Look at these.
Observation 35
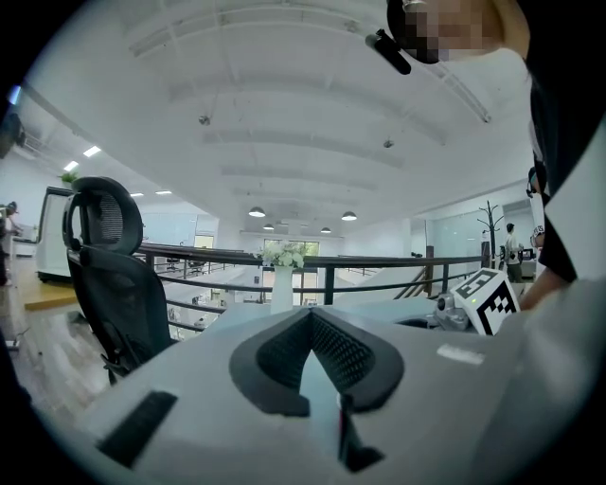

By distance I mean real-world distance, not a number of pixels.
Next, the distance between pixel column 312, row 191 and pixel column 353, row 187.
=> 1.48 m
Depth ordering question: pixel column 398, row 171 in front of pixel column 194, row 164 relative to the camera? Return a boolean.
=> false
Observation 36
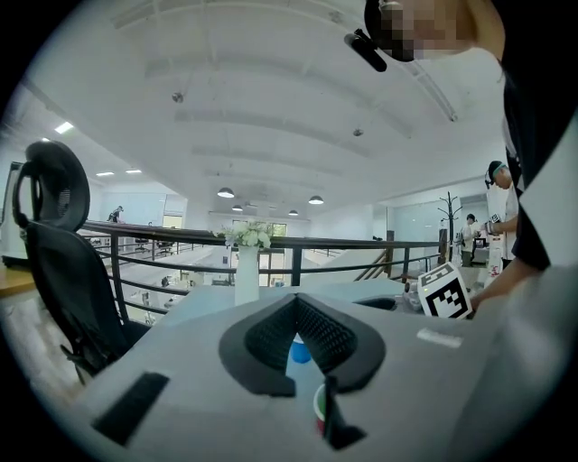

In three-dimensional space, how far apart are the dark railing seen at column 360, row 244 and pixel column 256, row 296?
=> 0.94 m
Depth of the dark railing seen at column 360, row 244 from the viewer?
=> 1.08 m
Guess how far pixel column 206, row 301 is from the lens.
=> 0.45 m
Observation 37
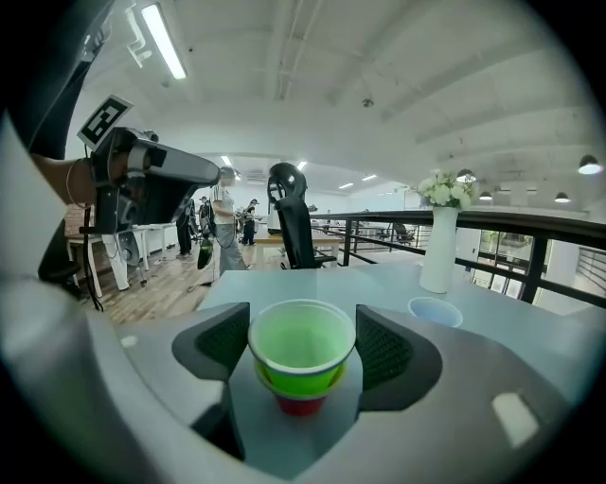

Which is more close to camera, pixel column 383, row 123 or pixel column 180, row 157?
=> pixel column 180, row 157
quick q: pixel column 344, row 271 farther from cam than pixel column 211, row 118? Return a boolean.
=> false
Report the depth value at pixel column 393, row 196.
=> 4.63 m
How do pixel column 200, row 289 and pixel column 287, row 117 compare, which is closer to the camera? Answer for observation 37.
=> pixel column 200, row 289
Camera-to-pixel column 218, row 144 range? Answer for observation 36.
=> 3.43 m
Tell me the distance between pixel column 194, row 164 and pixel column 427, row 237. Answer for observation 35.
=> 7.40 m
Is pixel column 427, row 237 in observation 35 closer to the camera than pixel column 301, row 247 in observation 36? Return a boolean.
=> false
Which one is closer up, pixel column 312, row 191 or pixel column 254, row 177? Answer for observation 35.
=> pixel column 254, row 177
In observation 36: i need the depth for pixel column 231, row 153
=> 3.89 m
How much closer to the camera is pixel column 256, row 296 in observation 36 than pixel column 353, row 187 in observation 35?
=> 4.28 m
